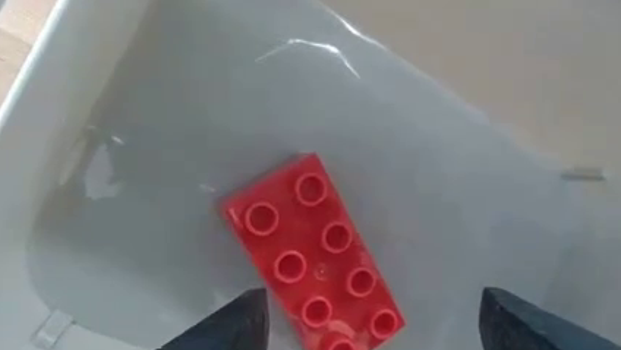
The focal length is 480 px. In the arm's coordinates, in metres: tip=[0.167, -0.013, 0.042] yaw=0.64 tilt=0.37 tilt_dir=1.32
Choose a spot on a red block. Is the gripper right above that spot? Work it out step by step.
Red block: at (287, 216)
Where the gripper would land: (329, 269)
Gap right in the image ≈ -0.012 m
Gap up in the image ≈ 0.017 m
Image right, in the arm's axes = (cos(yaw), sin(yaw)) = (cos(0.64), sin(0.64)) = (0.802, 0.597)
Image up, in the arm's axes = (-sin(yaw), cos(yaw)) = (-0.597, 0.802)
Move = gap right × image right + gap up × image up = -0.012 × (0.802, 0.597) + 0.017 × (-0.597, 0.802) = (-0.020, 0.006) m
Target = tip + move = (0.167, -0.013) + (-0.020, 0.006) = (0.147, -0.007) m
Distance to move = √((-0.020)² + 0.006²) = 0.021 m
Lined up (within 0.02 m)? 0.021 ≥ 0.02, so no
